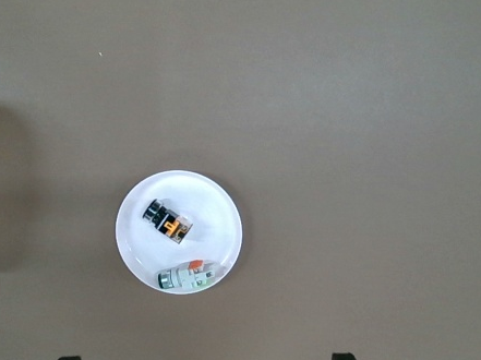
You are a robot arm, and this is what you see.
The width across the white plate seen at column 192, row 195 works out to 182 mm.
